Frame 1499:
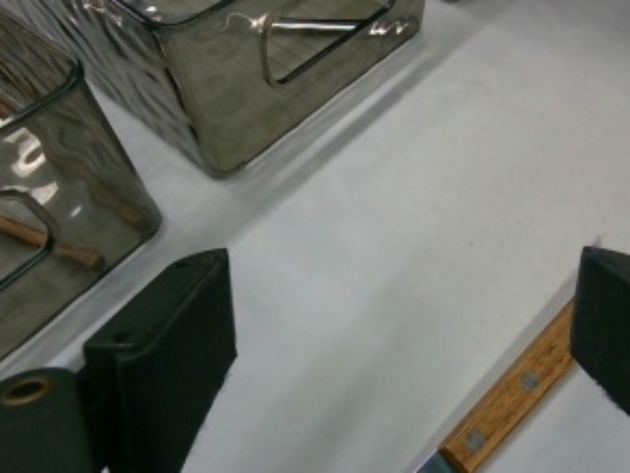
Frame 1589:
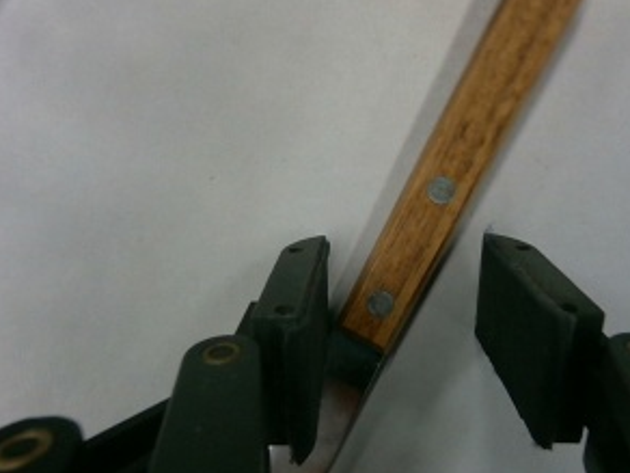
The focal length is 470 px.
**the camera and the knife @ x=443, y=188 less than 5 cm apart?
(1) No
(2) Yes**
(1)

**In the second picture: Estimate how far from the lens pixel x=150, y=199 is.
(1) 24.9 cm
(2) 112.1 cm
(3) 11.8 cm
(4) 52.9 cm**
(3)

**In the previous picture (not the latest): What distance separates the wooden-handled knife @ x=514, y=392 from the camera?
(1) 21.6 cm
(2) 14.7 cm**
(2)

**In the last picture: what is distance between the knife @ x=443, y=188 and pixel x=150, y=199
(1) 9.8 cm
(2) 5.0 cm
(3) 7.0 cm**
(3)

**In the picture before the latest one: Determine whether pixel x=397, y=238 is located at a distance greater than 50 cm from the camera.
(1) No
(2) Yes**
(1)

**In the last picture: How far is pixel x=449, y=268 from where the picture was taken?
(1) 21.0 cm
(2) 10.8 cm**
(2)

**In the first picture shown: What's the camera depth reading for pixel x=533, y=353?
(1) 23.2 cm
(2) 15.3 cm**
(2)

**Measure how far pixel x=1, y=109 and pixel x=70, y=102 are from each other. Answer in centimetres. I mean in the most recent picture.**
1.7 cm.

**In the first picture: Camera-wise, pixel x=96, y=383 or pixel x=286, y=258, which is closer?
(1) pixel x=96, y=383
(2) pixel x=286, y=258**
(1)

